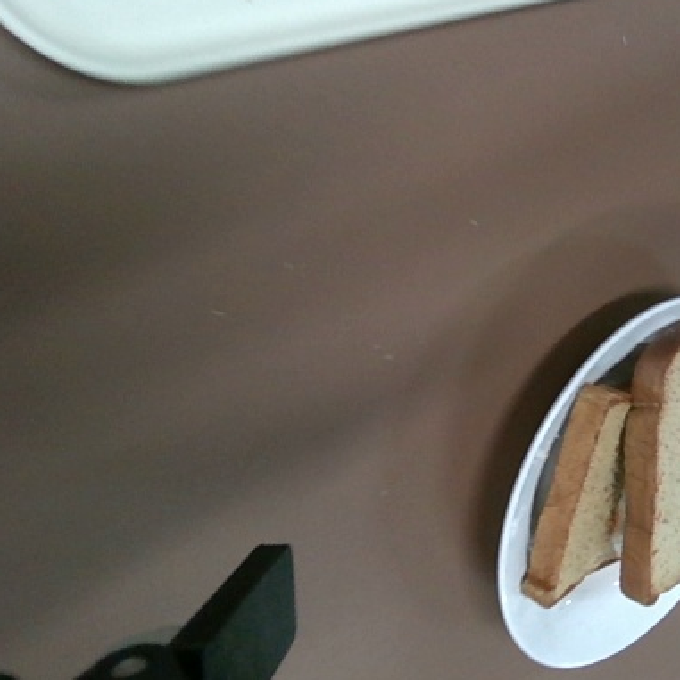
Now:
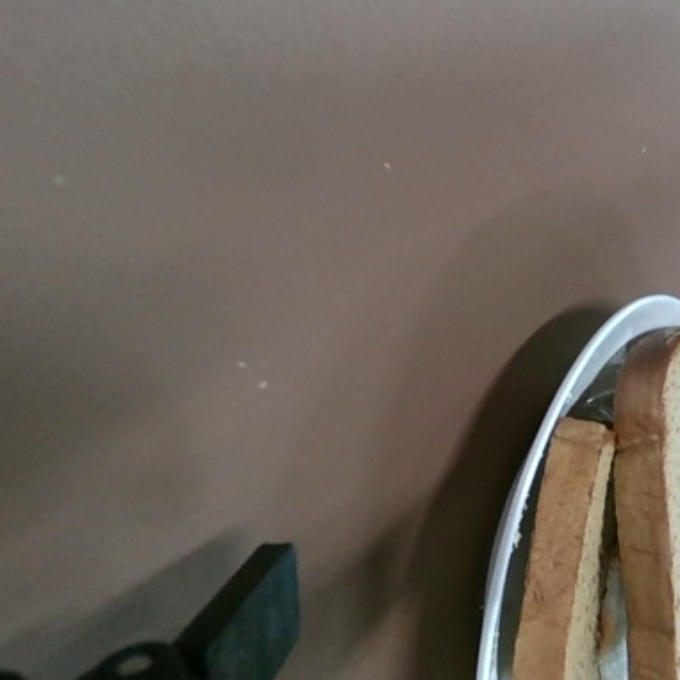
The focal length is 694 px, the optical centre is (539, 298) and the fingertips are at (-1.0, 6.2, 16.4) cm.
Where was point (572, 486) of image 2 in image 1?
[584, 430]
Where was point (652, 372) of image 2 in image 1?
[661, 358]
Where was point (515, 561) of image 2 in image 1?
[548, 467]
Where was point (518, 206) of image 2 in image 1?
[580, 229]
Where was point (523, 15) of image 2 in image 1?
[593, 88]
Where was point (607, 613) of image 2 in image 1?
[620, 510]
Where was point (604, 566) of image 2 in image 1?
[618, 480]
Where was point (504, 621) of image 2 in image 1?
[536, 501]
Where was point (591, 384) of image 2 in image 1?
[626, 357]
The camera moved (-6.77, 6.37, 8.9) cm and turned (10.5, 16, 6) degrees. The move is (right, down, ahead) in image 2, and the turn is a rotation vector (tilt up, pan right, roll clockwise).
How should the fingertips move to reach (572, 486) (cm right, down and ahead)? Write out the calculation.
Same point in image 1: (584, 430)
Lens distortion: small
Corrected for the turn = (584, 430) rotated by (-10.5, -16, -6) degrees = (407, 577)
Disparity in x = 407 - 572 = -165 px
Pixels from centre = 407 - 539 = -132 px
Depth = (focal length · move right - pixels from centre · move ahead) / disparity = (694 · (-6.77) - (-132) · 8.9) / (-165) = (-4698.38 - (-1174.8)) / (-165) = -3523.58 / (-165) = 21.4 cm
Right of the camera = (x - centre x) · depth / focal length = (572 - 539) · 21.4 / 694 = 1.0 cm
Down from the camera = (y - centre y) · depth / focal length = (486 - 298) · 21.4 / 694 = 5.8 cm
From the fingertips = (right, down, depth) - fingertips = (1.0, 5.8, 21.4) - (-1.0, 6.2, 16.4) = (2.0, -0.4, 5.0) cm
Between the fingers? no
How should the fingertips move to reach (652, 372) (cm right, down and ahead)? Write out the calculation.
Same point in image 1: (661, 358)
Lens distortion: small
Corrected for the turn = (661, 358) rotated by (-10.5, -16, -6) degrees = (479, 486)
Disparity in x = 479 - 652 = -173 px
Pixels from centre = 479 - 539 = -60 px
Depth = (focal length · move right - pixels from centre · move ahead) / disparity = (694 · (-6.77) - (-60) · 8.9) / (-173) = (-4698.38 - (-534)) / (-173) = -4164.38 / (-173) = 24.1 cm
Right of the camera = (x - centre x) · depth / focal length = (652 - 539) · 24.1 / 694 = 3.9 cm
Down from the camera = (y - centre y) · depth / focal length = (372 - 298) · 24.1 / 694 = 2.6 cm
From the fingertips = (right, down, depth) - fingertips = (3.9, 2.6, 24.1) - (-1.0, 6.2, 16.4) = (4.9, -3.6, 7.7) cm
Between the fingers? no
